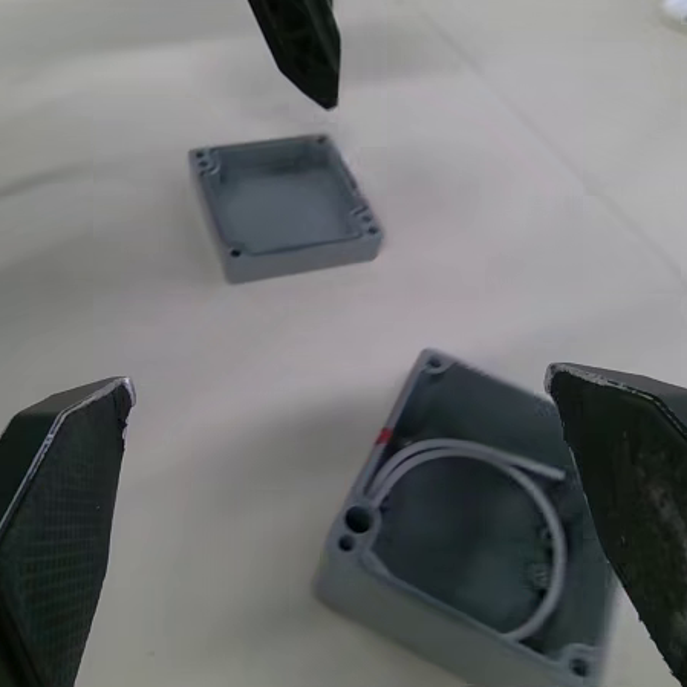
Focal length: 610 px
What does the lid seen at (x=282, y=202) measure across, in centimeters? About 7.3 centimeters.
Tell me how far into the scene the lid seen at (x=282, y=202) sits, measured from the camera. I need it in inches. About 10.8 inches.
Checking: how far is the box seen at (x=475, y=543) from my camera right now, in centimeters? About 18.9 centimeters.
